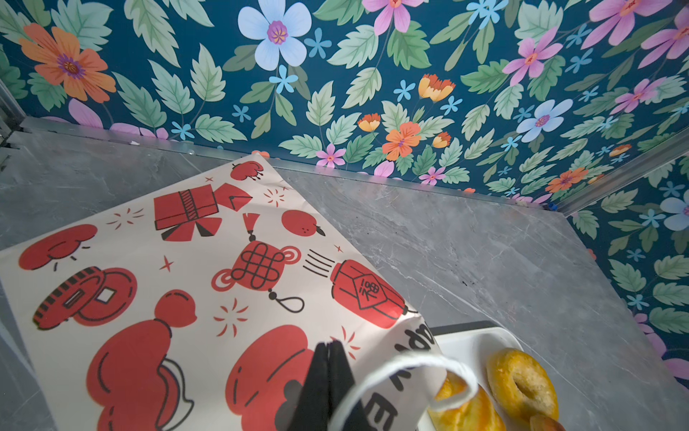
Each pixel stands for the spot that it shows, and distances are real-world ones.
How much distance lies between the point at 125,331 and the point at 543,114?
0.66 meters

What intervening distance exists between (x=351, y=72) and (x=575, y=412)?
585mm

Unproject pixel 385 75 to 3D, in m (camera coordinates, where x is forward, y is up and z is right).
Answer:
(0.359, 0.202, 0.082)

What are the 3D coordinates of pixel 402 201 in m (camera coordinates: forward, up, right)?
(0.481, 0.032, 0.144)

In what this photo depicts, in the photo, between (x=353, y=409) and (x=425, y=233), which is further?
(x=425, y=233)

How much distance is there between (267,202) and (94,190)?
25.1 cm

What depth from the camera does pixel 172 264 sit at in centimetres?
18.8

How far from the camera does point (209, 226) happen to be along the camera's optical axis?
21.5cm

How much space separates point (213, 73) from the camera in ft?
1.08

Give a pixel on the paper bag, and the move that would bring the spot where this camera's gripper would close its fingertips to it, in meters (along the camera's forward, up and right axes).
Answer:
[187, 279], offset (0.084, 0.009, -0.105)

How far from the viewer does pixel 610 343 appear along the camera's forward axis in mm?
463

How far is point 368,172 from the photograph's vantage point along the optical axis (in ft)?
1.68

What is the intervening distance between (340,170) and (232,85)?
0.760 ft

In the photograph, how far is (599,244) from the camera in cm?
63.4

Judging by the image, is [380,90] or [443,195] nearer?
[380,90]

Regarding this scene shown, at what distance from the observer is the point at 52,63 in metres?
0.30

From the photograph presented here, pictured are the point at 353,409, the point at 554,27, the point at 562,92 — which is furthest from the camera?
the point at 562,92

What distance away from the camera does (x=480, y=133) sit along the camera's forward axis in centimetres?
46.5
